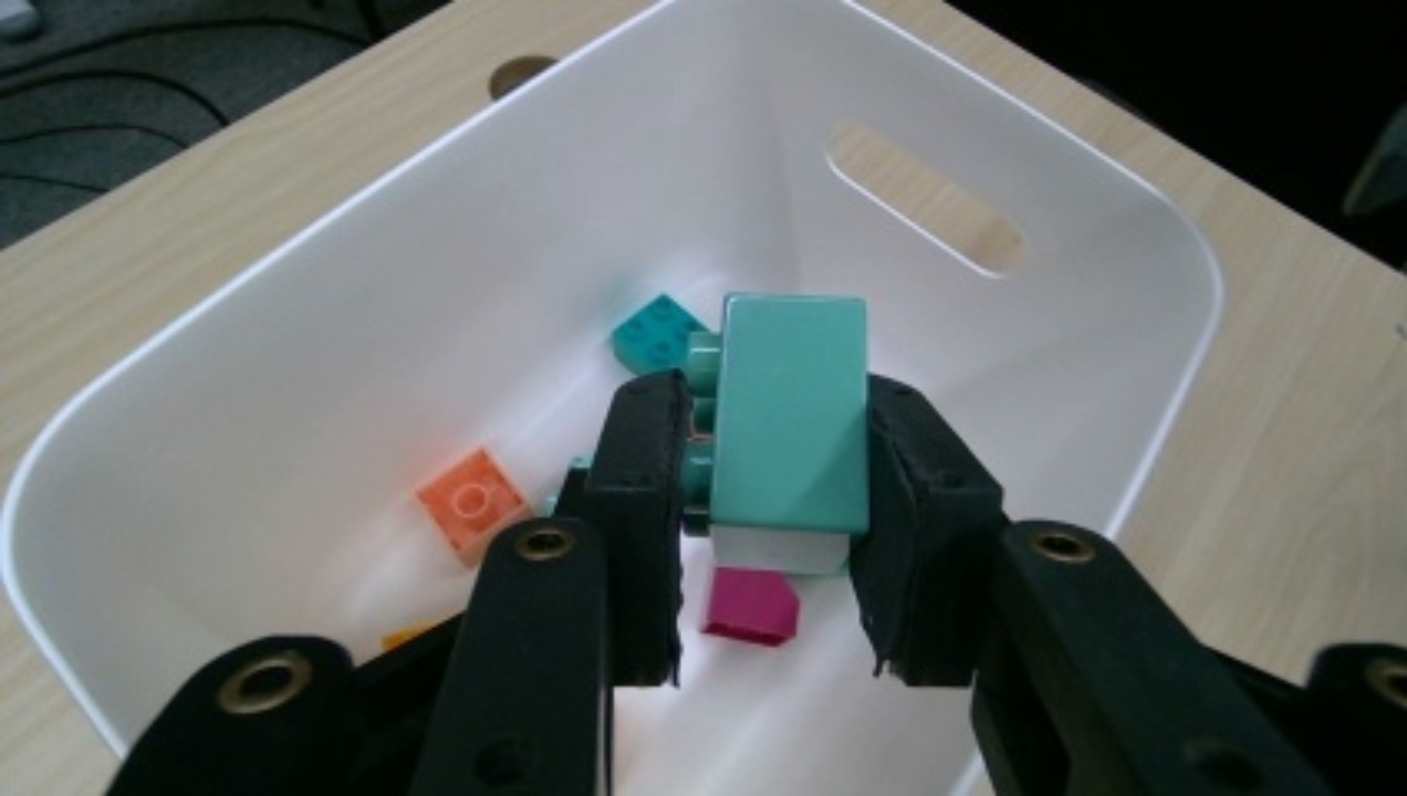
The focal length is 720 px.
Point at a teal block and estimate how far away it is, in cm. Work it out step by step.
Position in the image: (652, 336)
Opposite edges: (631, 366), (682, 305)
Span in the image = √((682 - 631)² + (366 - 305)²) = 80 px
True span ≈ 3.5 cm
Distance = focal length × true span / span in the image = 720 × 3.5 / 80 = 31.5 cm
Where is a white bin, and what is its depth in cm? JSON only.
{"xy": [217, 522], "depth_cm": 19.0}
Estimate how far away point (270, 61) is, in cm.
122.2
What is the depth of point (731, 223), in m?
0.32
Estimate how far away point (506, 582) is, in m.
0.06
